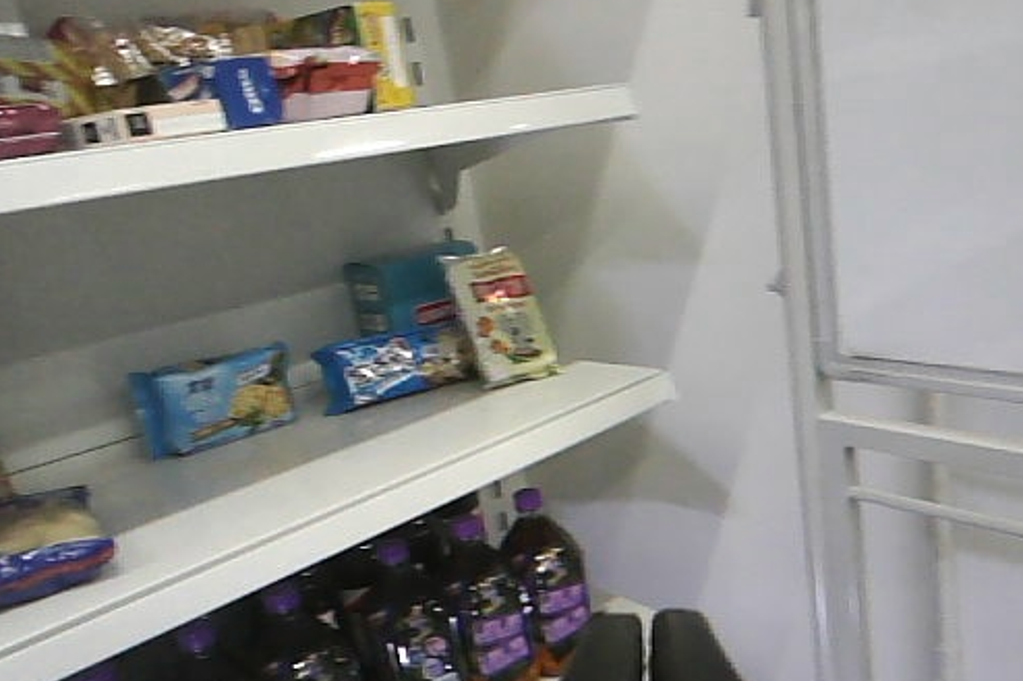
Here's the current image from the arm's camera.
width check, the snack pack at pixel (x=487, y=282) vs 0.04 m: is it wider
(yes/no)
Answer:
Yes
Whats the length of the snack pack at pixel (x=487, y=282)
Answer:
0.156 m
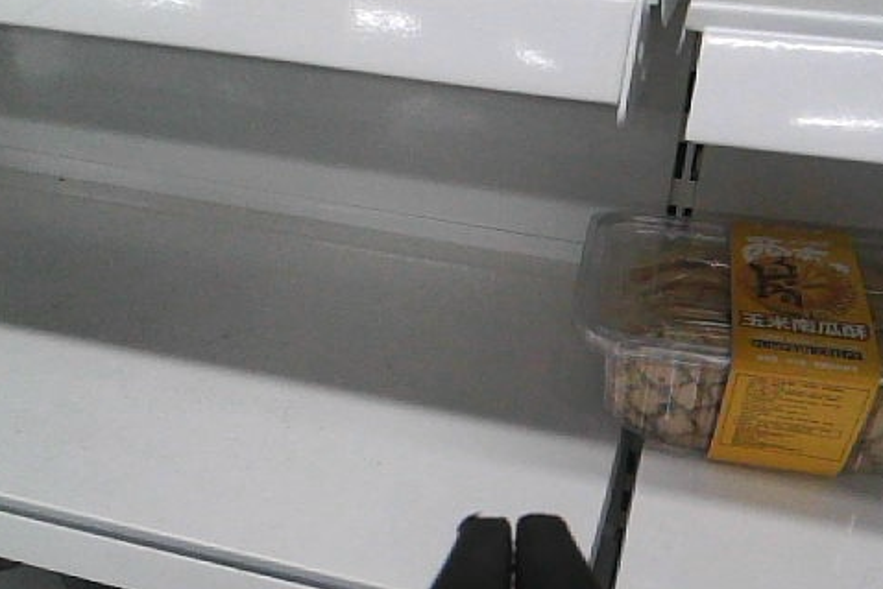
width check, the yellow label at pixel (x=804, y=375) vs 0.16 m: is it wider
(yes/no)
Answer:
No
